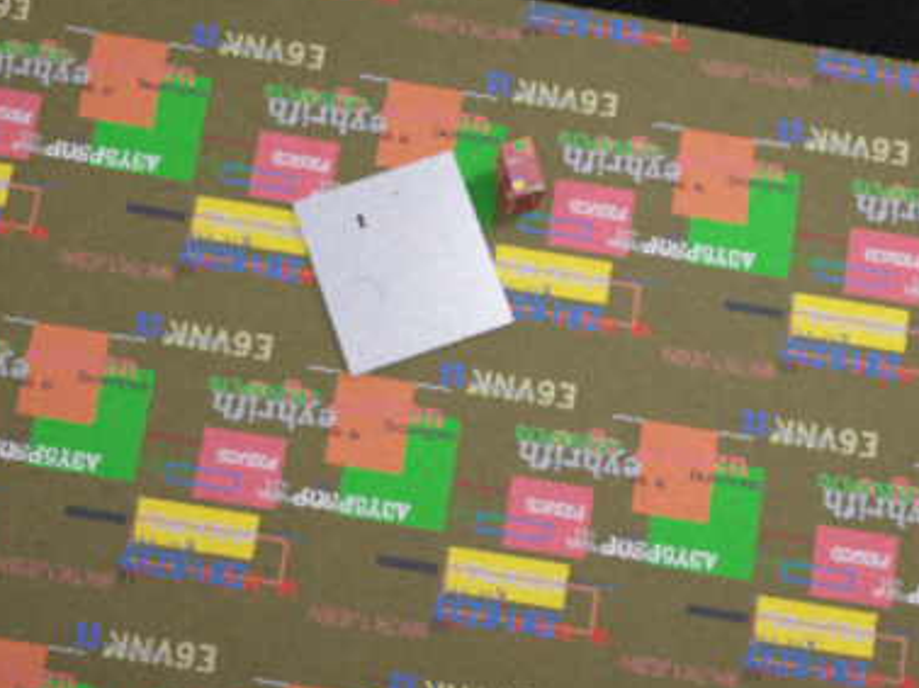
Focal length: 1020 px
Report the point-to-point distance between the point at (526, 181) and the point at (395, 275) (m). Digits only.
0.17

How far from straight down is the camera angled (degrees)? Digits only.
10

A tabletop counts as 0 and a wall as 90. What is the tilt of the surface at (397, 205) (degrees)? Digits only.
0

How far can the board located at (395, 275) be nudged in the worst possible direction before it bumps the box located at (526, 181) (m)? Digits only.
0.03

